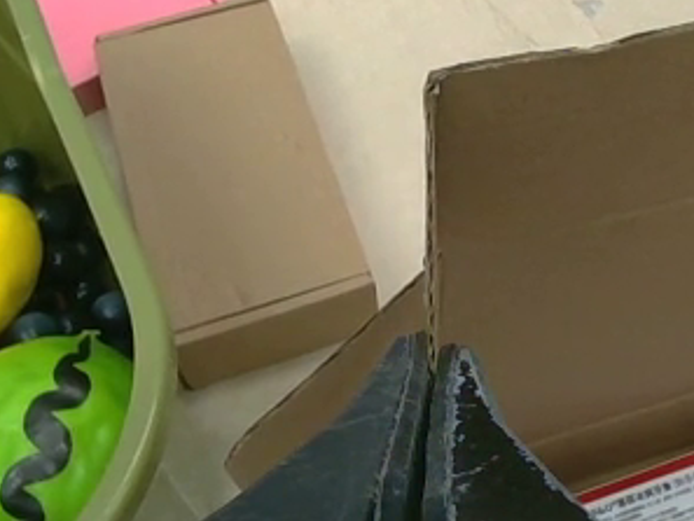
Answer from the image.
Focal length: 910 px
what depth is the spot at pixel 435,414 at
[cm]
11.0 cm.

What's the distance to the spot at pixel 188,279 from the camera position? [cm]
Close to 40.2 cm.

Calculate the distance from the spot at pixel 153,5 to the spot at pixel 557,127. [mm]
It comes to 409 mm.

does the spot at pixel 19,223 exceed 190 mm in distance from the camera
yep

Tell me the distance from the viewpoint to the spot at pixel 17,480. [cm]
I'd say 28.2 cm.

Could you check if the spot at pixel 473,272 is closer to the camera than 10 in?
yep

